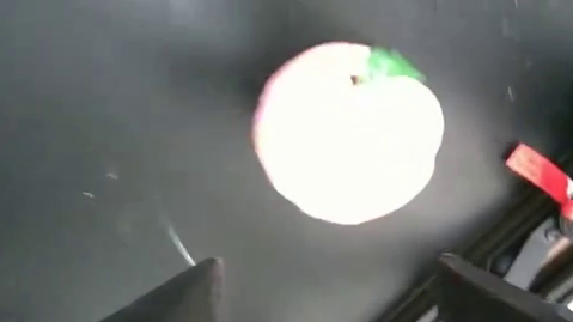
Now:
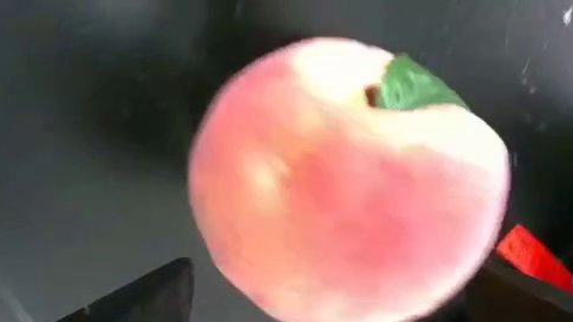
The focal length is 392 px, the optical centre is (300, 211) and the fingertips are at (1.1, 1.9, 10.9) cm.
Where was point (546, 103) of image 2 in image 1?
[529, 45]
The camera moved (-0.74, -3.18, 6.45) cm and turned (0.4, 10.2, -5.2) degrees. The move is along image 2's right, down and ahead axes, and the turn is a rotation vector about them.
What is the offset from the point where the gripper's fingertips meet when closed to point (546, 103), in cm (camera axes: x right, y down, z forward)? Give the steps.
Match in image 1: (529, 45)
Lens distortion: small
Without the rotation = (529, 45) rotated by (-0.4, -10.2, 5.2) degrees = (455, 78)
Parallax in x = 455 - 546 = -91 px
Pixels from centre = 455 - 300 = 155 px
Depth = (focal length * move right - pixels from centre * move ahead) / parallax = (392 * (-0.74) - 155 * 6.45) / (-91) = (-290.08 - 999.75) / (-91) = -1289.83 / (-91) = 14.2 cm
Right of the camera = (x - centre x) * depth / focal length = (546 - 300) * 14.2 / 392 = 8.9 cm
Down from the camera = (y - centre y) * depth / focal length = (103 - 211) * 14.2 / 392 = -3.9 cm
From the fingertips = (right, down, depth) - fingertips = (8.9, -3.9, 14.2) - (1.1, 1.9, 10.9) = (7.8, -5.8, 3.3) cm
Between the fingers? no
